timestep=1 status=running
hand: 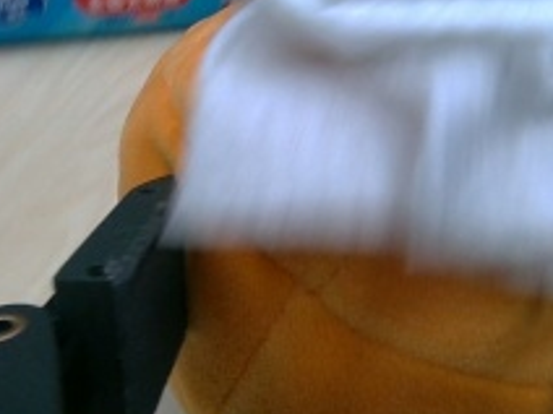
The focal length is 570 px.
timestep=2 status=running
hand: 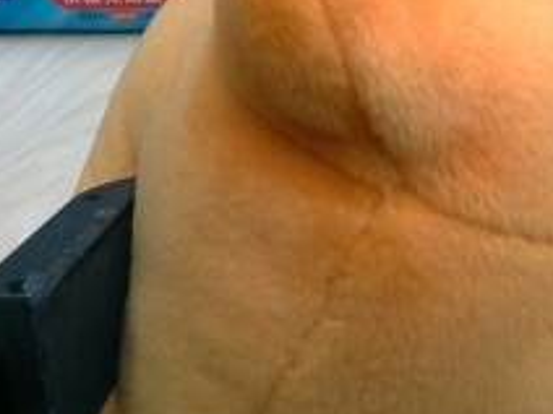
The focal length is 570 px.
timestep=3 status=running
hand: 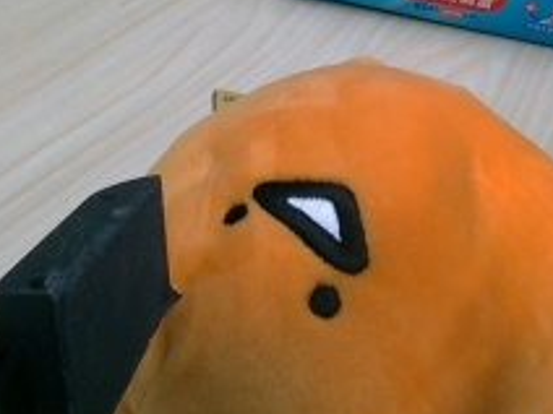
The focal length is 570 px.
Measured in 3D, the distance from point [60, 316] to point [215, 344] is 3.2 cm.
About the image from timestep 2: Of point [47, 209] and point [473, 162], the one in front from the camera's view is point [473, 162].
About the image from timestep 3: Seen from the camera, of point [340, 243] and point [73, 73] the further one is point [73, 73].
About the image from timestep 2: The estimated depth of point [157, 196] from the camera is 7.0 cm.
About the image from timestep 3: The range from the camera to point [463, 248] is 11.1 cm.
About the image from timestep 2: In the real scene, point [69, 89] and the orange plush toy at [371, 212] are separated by 23.8 cm, point to point.
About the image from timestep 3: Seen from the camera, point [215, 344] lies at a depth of 9.2 cm.
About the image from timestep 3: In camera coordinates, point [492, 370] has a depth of 10.9 cm.
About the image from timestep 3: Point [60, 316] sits 6.5 cm from the camera.
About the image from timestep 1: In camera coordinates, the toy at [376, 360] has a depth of 7.6 cm.
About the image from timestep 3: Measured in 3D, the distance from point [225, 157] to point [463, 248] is 5.0 cm.
